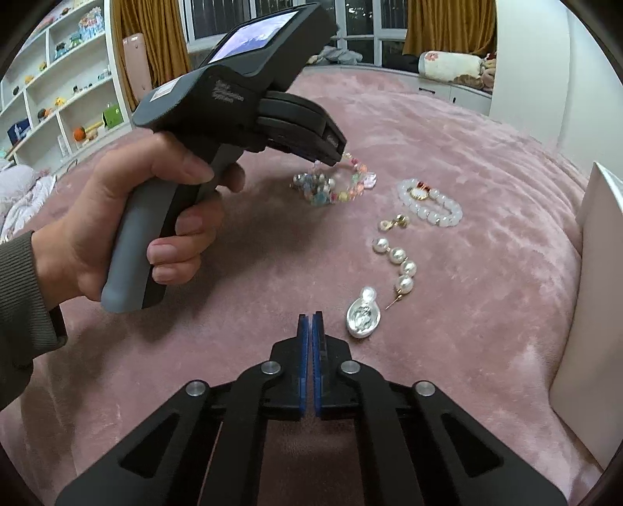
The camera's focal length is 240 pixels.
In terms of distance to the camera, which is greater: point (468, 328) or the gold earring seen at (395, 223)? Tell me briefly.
The gold earring seen at (395, 223) is farther.
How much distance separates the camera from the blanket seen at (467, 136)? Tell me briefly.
Somewhere near 12.9 inches.
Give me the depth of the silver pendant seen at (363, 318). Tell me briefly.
I'd estimate 4.9 inches.
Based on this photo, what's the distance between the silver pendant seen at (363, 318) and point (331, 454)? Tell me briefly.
My estimate is 2.9 inches.
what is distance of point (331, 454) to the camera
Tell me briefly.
Looks like 3.3 inches.
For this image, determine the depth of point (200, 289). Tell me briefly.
Roughly 6.1 inches.
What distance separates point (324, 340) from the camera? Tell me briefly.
That's 3.9 inches.
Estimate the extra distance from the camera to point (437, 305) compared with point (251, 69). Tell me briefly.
Close to 1.9 inches.
